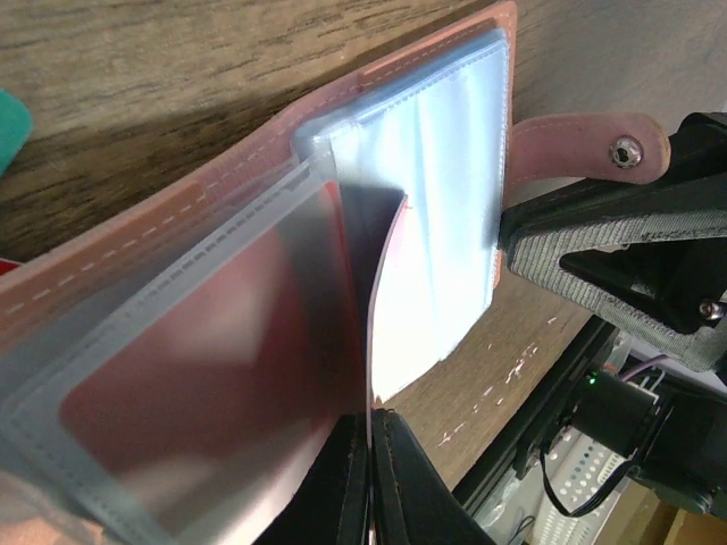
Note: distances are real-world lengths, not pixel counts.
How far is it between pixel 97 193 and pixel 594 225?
4.99 inches

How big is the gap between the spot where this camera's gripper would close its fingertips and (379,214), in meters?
0.049

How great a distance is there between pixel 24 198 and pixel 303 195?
40 millimetres

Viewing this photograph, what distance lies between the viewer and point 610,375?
41.9cm

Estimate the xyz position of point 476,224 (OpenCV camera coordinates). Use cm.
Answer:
(3.3, -1.6, 13.6)

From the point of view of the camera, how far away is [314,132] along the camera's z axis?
0.080 metres

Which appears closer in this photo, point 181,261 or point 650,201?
point 181,261

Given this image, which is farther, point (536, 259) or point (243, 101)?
point (536, 259)

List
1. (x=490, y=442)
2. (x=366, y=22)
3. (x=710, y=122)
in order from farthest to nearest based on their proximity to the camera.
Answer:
(x=490, y=442), (x=710, y=122), (x=366, y=22)

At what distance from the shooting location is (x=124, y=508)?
6.8 centimetres

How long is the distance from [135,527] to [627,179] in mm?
144

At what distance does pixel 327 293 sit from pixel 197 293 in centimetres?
3.4

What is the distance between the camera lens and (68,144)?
60mm

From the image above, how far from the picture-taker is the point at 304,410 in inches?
4.07

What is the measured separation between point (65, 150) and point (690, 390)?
0.497m

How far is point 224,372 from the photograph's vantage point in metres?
0.078

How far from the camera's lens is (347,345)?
4.31 inches

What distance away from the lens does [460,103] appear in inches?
4.17

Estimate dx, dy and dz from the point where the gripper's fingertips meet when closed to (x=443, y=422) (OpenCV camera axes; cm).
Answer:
(3.7, 3.8, 12.4)

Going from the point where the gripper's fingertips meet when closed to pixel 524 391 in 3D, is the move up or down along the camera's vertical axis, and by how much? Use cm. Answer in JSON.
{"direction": "down", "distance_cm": 4.8}

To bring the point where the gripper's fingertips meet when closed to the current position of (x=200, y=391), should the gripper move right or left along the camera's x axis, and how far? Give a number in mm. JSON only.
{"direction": "left", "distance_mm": 29}

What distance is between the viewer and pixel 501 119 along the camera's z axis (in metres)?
0.123

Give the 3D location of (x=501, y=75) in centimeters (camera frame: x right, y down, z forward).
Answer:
(3.5, -5.2, 11.5)

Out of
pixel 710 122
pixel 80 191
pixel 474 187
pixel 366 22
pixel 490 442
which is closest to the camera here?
pixel 80 191

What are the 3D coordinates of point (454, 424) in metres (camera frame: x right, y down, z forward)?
(0.046, 0.078, 0.234)

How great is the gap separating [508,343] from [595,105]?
0.125 m
